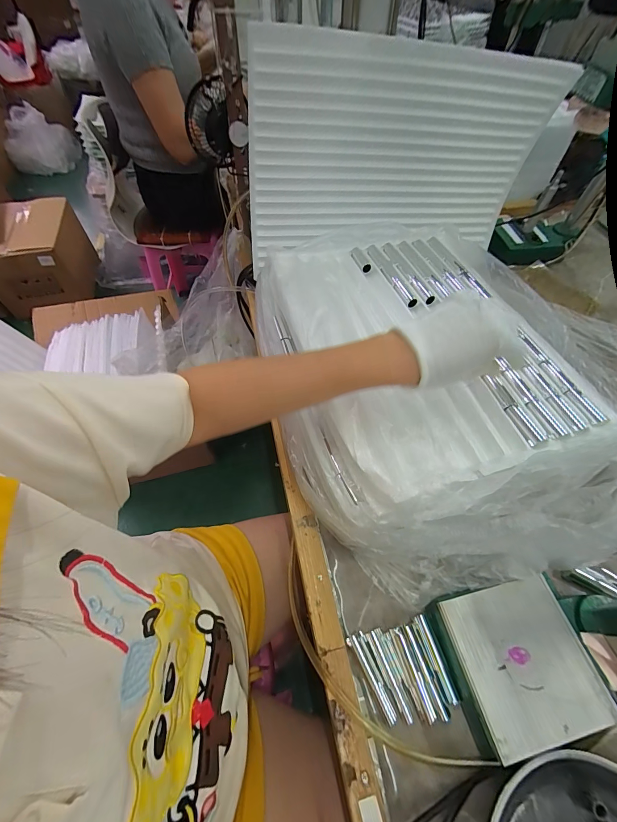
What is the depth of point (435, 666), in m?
0.34
